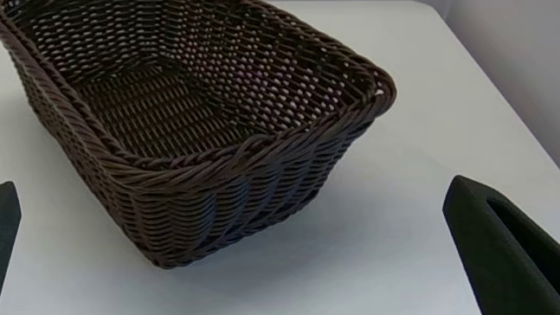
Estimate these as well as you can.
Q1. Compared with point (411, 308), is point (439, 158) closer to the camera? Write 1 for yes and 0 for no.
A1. 0

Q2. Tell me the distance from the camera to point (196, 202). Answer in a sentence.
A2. Measured from the camera, point (196, 202) is 30.8 cm away.

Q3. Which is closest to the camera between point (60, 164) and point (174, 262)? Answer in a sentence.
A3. In the depth comparison of point (60, 164) and point (174, 262), the closer one is point (174, 262).

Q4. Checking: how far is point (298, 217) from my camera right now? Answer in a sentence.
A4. Looking through the camera, point (298, 217) is about 40.6 cm away.

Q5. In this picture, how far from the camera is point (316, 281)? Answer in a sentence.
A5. Point (316, 281) is at a depth of 35.5 cm.

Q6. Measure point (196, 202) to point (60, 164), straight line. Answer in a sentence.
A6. The segment joining point (196, 202) and point (60, 164) has a length of 17.8 cm.

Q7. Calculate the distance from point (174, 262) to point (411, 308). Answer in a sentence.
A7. In the real scene, point (174, 262) and point (411, 308) are separated by 14.7 cm, point to point.

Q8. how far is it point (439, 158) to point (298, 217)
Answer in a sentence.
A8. The estimated distance from point (298, 217) to point (439, 158) is 14.1 cm.

